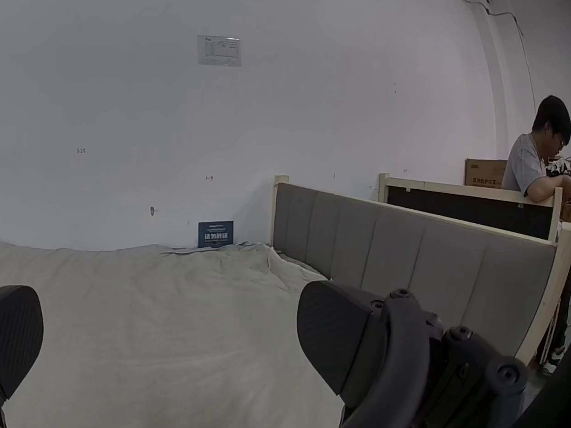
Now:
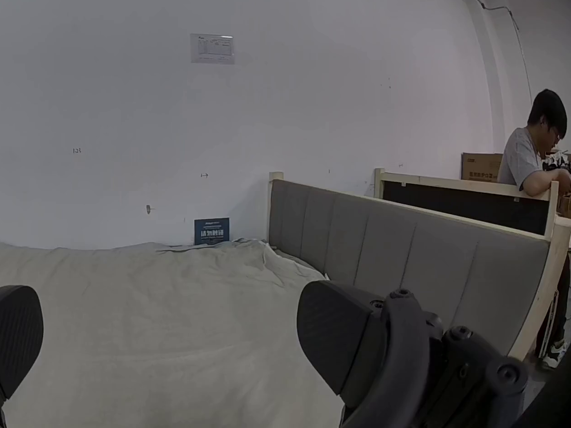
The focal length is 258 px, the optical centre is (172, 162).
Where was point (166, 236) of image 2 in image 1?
[170, 239]
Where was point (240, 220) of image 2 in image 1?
[244, 223]
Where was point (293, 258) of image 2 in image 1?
[298, 262]
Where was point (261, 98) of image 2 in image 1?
[267, 101]
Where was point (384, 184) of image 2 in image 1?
[389, 189]
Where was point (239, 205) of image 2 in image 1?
[244, 208]
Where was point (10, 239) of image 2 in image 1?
[11, 239]
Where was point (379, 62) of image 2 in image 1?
[384, 67]
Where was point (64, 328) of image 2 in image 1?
[66, 330]
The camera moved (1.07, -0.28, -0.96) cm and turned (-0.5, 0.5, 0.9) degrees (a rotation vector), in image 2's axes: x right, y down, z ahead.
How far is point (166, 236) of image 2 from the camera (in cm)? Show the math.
Match in image 1: (170, 239)
Lens distortion: small
Corrected for the turn = (170, 239) rotated by (0.5, -0.5, -0.9) degrees = (169, 237)
Disparity in x = 169 - 166 = 3 px, too small to triangulate
Depth ≈ 122.7 cm
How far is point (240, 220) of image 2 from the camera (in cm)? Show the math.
Match in image 1: (244, 223)
Lens distortion: small
Corrected for the turn = (244, 223) rotated by (0.5, -0.5, -0.9) degrees = (242, 219)
Disparity in x = 242 - 240 = 2 px, too small to triangulate
Depth ≈ 125.9 cm
